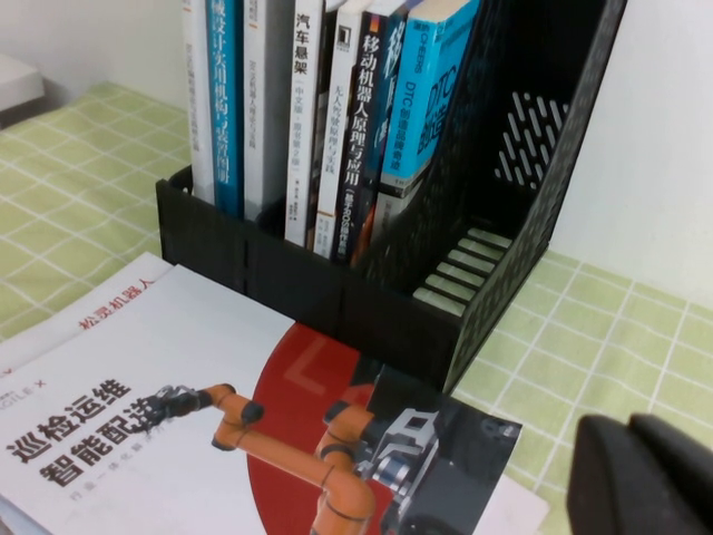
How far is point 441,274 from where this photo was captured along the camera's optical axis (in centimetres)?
61.0

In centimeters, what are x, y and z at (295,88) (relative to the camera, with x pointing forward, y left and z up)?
(42.3, 3.3, 11.8)

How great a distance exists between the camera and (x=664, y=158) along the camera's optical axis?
0.57 metres

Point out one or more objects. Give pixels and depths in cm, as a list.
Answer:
- holder [279,268]: 46.8 cm
- book [222,435]: 40.5 cm

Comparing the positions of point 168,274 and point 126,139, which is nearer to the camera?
point 168,274

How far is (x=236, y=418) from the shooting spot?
16.31 inches

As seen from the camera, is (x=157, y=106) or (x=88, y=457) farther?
(x=157, y=106)

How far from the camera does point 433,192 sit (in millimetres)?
537

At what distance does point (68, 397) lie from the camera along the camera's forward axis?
0.42 metres

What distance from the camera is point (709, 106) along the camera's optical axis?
533mm

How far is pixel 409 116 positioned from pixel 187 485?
0.27 m

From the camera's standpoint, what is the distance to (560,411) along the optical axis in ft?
1.61

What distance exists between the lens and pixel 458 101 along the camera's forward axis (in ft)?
1.67

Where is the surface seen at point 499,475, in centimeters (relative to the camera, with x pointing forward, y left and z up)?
(40.0, -9.0, -11.8)

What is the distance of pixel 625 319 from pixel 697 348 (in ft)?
0.20

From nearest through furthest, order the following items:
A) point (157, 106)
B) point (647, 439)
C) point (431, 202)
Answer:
point (647, 439) → point (431, 202) → point (157, 106)

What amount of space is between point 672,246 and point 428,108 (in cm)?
28.6

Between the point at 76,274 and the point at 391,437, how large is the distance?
0.996ft
